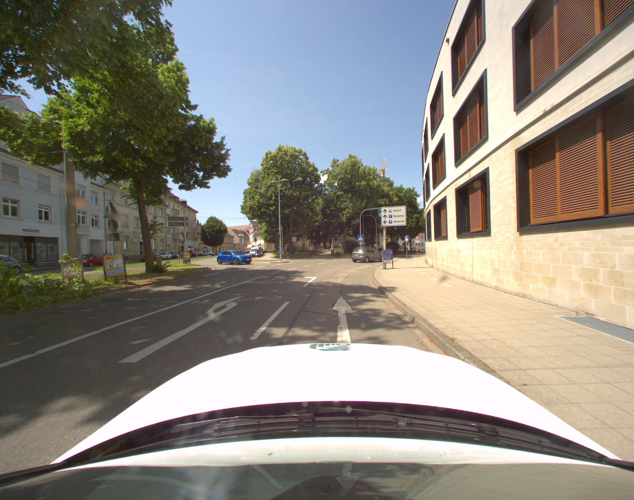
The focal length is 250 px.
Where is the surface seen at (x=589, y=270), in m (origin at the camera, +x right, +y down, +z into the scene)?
(4.84, 0.36, 4.30)

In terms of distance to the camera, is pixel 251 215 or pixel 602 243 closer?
pixel 602 243

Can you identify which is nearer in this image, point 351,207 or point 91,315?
point 91,315

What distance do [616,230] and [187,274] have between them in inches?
646

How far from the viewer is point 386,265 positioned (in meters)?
19.8

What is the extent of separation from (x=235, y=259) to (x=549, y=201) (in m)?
24.0

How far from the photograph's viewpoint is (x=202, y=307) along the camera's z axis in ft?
22.8

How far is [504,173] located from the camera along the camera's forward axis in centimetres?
672

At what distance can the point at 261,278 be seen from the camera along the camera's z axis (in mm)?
13586

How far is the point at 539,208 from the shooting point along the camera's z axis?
5717 mm

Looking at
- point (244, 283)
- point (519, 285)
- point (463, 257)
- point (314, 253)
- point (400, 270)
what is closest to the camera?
point (519, 285)

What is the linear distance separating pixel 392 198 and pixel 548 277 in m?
45.0

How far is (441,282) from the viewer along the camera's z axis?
30.6ft

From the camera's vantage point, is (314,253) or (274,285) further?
(314,253)

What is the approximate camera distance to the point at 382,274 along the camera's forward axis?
13.4 meters

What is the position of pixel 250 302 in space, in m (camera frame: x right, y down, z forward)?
(-1.90, 1.51, 7.43)

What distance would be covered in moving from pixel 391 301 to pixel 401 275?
5488 millimetres

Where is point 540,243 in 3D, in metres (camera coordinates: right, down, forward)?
(4.99, -0.15, 5.45)

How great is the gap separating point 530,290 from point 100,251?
48.1 metres

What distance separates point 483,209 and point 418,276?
163 inches

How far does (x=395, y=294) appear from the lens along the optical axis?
7.55m

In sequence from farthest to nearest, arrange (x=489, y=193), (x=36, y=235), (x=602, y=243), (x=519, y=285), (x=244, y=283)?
(x=36, y=235), (x=244, y=283), (x=489, y=193), (x=519, y=285), (x=602, y=243)

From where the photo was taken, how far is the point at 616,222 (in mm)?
3775
